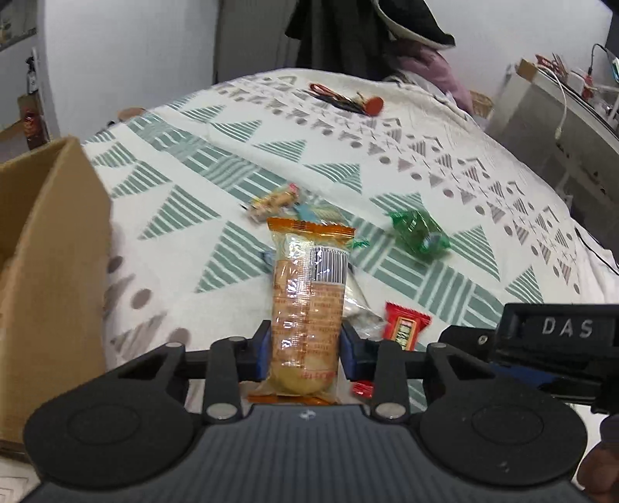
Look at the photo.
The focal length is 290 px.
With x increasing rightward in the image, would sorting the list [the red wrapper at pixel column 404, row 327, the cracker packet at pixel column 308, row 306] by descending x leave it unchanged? yes
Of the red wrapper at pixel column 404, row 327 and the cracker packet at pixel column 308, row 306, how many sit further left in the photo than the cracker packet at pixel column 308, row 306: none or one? none
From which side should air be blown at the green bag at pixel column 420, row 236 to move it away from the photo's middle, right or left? left
